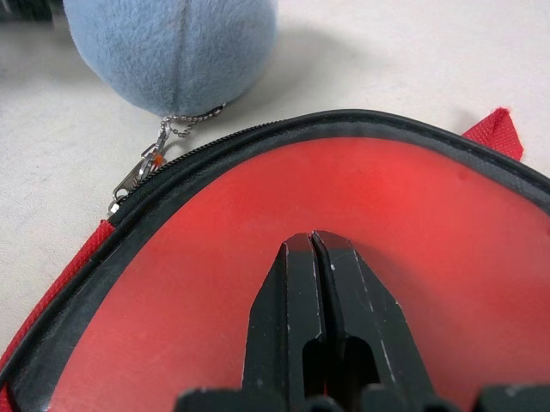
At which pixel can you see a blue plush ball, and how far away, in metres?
(173, 48), 0.109 metres

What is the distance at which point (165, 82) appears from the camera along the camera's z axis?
0.390 ft

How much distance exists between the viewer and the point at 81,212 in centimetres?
12.8

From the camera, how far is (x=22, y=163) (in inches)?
5.79

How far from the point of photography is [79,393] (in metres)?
0.086

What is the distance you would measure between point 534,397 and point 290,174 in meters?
0.083

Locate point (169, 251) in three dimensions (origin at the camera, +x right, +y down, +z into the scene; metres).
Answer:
(-0.031, 0.014, 0.103)

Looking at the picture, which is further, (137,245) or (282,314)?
(137,245)

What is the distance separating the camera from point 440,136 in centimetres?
12.2

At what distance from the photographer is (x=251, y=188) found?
0.113 meters

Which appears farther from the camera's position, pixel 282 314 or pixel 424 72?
pixel 424 72

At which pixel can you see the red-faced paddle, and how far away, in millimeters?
(361, 206), 112 millimeters

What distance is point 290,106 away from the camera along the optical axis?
0.156 m

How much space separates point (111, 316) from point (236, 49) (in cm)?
9.5

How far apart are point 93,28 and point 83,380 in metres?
0.105

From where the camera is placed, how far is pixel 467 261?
104 mm

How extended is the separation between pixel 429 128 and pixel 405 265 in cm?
5.3

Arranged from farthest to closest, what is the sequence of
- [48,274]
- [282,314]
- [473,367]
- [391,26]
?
[391,26] → [48,274] → [473,367] → [282,314]

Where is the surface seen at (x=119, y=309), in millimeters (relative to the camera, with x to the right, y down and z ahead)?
(-43, 29, 95)
